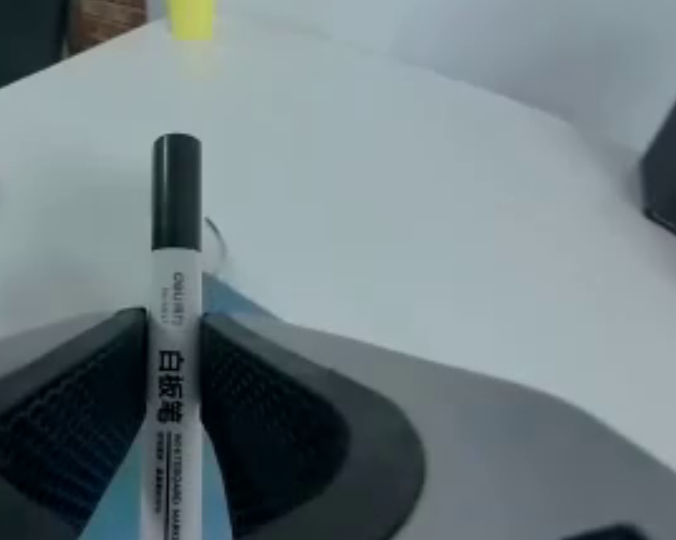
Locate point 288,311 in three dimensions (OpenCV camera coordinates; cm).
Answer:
(-2.4, 2.1, 20.1)

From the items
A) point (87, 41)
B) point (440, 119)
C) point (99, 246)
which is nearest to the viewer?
point (99, 246)

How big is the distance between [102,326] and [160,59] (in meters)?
0.34

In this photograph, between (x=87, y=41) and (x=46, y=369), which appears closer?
(x=46, y=369)

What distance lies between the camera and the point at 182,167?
0.369ft

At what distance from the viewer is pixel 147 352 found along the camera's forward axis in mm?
107

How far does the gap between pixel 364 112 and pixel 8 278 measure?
29.4cm

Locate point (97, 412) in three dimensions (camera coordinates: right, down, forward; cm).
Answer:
(-5.4, 3.9, 8.5)

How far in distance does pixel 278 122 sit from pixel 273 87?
5.5cm

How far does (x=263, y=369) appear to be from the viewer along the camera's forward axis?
0.305 ft

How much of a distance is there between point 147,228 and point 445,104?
287 millimetres

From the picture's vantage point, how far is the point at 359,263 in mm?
228

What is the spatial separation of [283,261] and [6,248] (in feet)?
0.54

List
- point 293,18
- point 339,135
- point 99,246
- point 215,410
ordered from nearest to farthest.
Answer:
1. point 215,410
2. point 99,246
3. point 339,135
4. point 293,18

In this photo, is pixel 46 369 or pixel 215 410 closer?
pixel 46 369

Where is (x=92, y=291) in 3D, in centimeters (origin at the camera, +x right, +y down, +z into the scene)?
(-12.2, 1.9, 17.4)

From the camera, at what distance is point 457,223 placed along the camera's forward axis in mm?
262

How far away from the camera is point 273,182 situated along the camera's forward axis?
24.8 cm

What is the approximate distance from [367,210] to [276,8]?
311mm

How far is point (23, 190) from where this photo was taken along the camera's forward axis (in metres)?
0.19

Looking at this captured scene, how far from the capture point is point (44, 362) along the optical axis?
69 mm

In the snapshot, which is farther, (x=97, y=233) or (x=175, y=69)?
(x=175, y=69)

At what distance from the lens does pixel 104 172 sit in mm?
217
